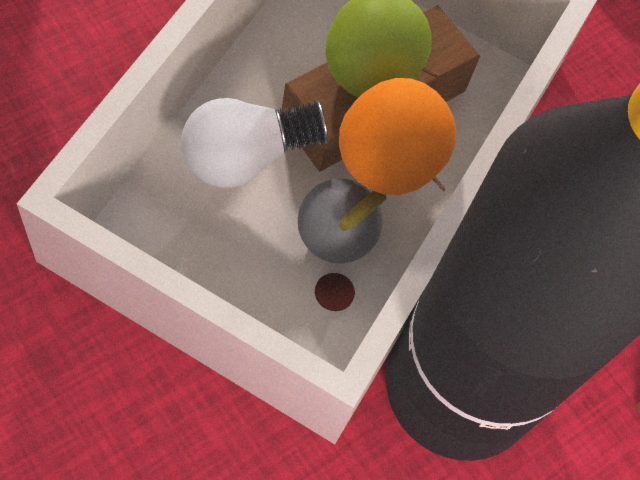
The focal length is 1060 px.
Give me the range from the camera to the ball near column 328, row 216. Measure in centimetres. approx. 58.7 centimeters
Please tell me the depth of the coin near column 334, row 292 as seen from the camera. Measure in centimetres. approx. 61.6 centimeters
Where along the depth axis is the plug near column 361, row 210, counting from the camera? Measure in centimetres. approx. 57.9 centimeters
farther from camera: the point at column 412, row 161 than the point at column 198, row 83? nope
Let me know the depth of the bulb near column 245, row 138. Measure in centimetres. approx. 57.6 centimeters
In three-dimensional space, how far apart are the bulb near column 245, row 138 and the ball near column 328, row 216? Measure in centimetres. approx. 6.3 centimeters
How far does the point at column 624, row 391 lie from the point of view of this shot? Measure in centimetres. approx. 61.5 centimeters
